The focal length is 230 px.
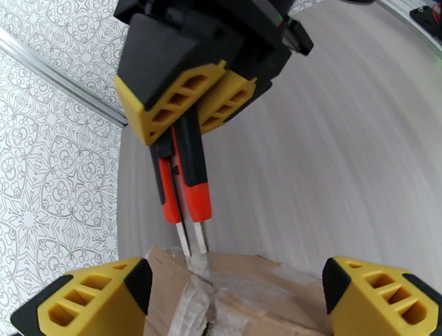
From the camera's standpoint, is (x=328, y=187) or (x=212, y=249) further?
(x=212, y=249)

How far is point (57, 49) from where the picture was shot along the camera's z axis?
0.385 m

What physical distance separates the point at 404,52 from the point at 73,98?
742 millimetres

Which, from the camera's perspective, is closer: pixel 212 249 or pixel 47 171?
pixel 212 249

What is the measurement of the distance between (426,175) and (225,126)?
0.308m

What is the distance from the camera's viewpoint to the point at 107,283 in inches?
2.56

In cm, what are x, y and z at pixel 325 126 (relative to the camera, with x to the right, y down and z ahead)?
(12.1, -4.5, 28.7)

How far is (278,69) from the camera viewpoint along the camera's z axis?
0.111 metres

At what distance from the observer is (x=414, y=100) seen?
22.5 centimetres

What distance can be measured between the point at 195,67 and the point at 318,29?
0.379 m

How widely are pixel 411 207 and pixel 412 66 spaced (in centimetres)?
20.6

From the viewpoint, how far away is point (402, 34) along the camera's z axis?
258mm

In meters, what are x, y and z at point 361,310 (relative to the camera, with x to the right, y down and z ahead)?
(0.043, 0.050, 0.055)

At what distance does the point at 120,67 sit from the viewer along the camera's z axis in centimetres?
9.7

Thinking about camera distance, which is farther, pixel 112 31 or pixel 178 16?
pixel 112 31

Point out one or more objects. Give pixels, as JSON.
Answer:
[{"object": "taped express box", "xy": [259, 309]}]

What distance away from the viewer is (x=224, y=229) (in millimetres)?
312

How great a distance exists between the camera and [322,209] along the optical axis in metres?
0.252
